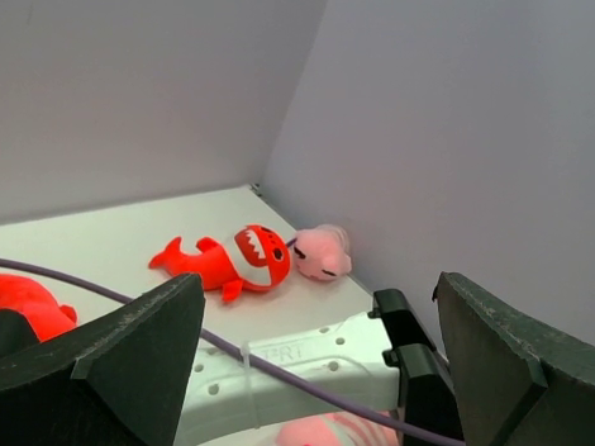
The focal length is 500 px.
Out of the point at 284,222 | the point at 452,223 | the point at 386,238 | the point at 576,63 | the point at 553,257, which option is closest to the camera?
the point at 576,63

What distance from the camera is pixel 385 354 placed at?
13.75 inches

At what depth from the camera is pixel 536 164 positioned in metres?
0.764

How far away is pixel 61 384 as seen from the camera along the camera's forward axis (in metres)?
0.078

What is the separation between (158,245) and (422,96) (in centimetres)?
53.6

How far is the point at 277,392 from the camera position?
34.2 cm

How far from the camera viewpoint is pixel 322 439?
0.572 metres

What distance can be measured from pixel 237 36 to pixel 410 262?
52.9 cm

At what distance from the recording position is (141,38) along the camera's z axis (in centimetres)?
77.3

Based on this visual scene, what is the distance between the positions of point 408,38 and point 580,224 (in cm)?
43.5

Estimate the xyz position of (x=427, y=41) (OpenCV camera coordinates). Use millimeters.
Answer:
(228, -318, 852)

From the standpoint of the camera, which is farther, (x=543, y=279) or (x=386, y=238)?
(x=386, y=238)

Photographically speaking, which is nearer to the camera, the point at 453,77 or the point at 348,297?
the point at 453,77

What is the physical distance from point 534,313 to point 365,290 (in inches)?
12.72

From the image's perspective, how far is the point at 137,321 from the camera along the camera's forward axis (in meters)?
0.106

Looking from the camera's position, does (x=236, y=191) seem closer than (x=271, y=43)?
No

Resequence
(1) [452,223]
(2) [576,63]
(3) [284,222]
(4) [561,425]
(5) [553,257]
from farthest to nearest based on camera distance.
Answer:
(3) [284,222]
(1) [452,223]
(5) [553,257]
(2) [576,63]
(4) [561,425]

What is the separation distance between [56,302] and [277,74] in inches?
23.68

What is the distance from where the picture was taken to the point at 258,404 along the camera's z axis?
1.127 ft

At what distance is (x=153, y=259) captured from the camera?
32.71 inches

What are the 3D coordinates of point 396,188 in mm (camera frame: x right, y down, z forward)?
(194, -68, 952)

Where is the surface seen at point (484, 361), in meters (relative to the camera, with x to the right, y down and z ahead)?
(0.040, 0.029, 0.102)

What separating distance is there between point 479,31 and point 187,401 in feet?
2.377
